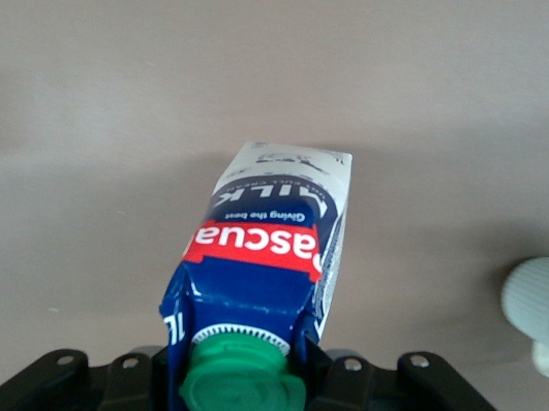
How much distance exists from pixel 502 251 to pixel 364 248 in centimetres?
13.3

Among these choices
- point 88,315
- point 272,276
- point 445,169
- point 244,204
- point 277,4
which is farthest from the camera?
point 88,315

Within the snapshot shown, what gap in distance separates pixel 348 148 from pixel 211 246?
263 millimetres

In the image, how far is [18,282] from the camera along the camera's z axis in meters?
0.388

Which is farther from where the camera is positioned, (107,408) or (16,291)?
(16,291)

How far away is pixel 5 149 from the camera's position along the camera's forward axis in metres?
0.364

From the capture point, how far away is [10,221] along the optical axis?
0.377 m

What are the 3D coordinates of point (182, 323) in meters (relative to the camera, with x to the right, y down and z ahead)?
(-0.025, 0.032, 0.110)

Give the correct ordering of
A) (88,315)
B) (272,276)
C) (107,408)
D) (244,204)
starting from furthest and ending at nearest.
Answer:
(88,315) → (244,204) → (272,276) → (107,408)

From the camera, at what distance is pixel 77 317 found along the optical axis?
1.294 feet

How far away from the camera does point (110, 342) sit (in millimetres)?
399

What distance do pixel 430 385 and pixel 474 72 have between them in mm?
333

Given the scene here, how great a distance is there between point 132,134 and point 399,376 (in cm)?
32.1

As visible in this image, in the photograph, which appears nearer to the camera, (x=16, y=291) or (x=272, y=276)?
(x=272, y=276)

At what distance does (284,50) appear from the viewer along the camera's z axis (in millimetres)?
348

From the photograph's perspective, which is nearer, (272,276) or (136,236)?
(272,276)

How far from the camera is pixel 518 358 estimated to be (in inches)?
15.86

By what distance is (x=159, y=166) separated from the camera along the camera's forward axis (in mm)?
367

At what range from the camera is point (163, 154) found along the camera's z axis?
0.365 metres

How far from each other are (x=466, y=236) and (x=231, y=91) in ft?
0.847

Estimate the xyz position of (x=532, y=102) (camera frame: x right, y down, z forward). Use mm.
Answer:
(233, -93, 357)

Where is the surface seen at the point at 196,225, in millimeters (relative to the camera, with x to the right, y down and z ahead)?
(-73, 19, 378)

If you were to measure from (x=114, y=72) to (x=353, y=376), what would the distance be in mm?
336
